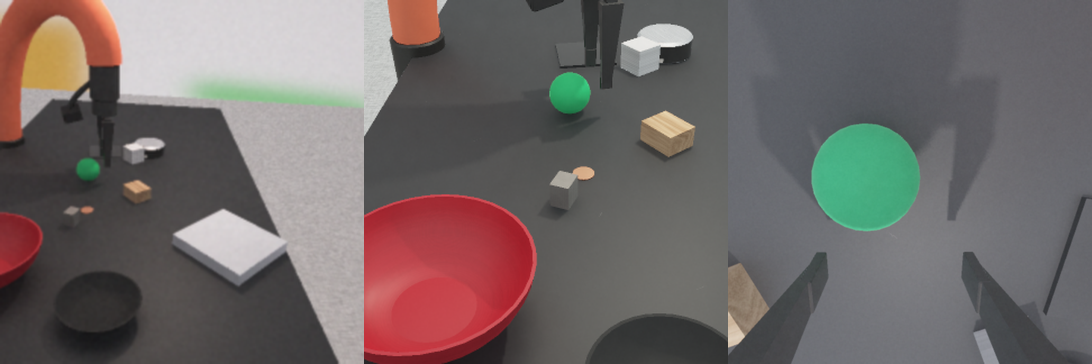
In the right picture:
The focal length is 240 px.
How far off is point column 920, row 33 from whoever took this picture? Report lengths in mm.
134mm
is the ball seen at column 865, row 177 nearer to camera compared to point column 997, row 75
yep
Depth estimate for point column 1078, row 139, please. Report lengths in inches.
6.0in
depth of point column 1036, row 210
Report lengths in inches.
6.4in
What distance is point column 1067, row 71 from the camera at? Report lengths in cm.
14.3cm
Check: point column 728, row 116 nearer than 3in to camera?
nope
